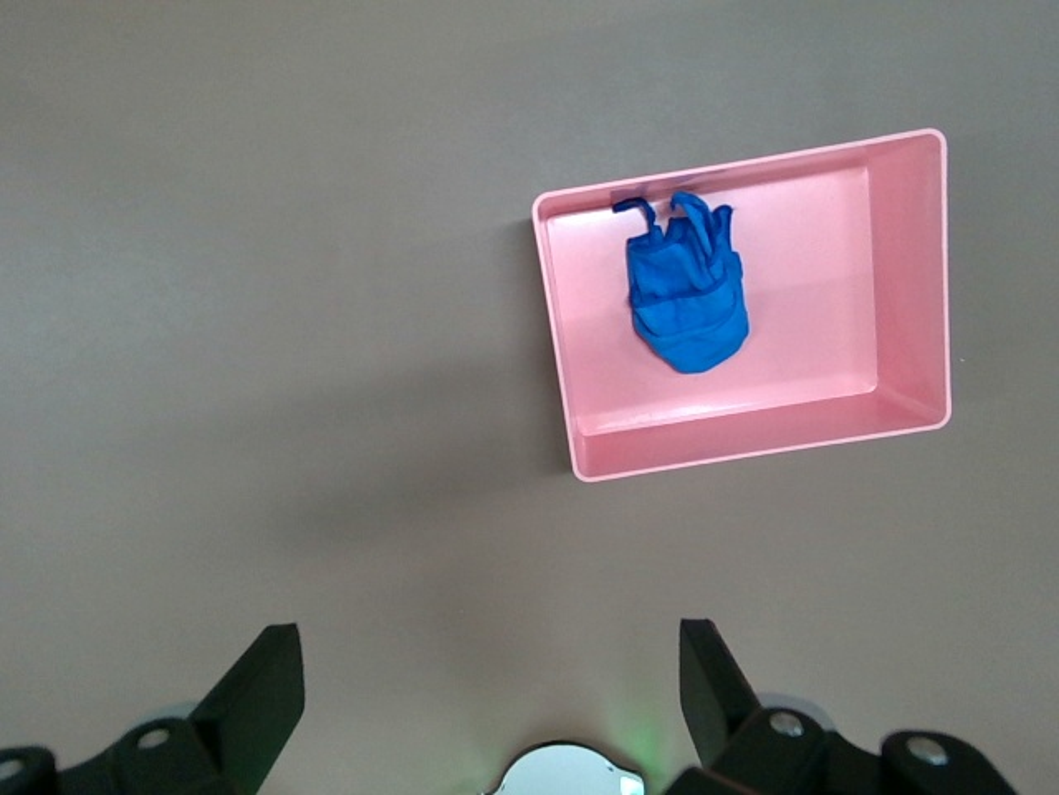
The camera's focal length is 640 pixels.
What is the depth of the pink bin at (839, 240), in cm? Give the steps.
Actual size ≈ 33.2 cm
Edges: (554, 339), (946, 276)
Size in the image = sqrt((946 - 554)^2 + (339 - 276)^2) = 397 px
Depth = focal length * actual size / size in the image = 640 * 33.2 / 397 = 53.5 cm
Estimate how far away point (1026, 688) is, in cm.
70.3
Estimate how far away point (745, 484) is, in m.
0.651
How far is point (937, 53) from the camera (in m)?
0.554
